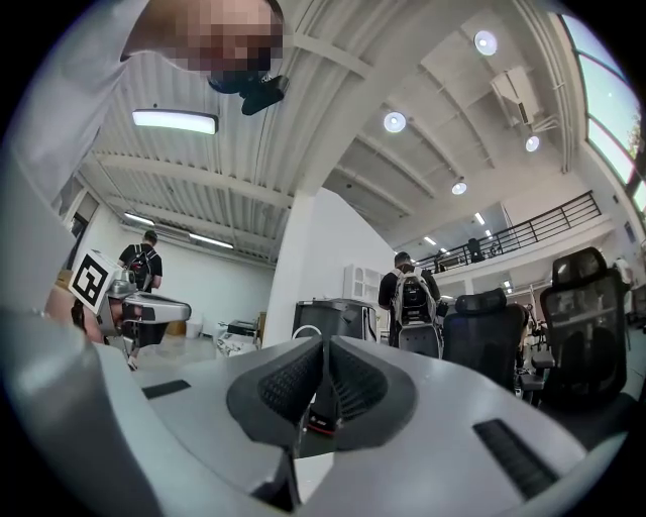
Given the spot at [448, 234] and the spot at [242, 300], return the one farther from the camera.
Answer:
the spot at [448, 234]
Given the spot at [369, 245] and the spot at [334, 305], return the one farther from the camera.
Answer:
the spot at [369, 245]
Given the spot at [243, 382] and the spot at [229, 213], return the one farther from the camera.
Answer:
the spot at [229, 213]
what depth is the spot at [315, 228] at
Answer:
282 cm
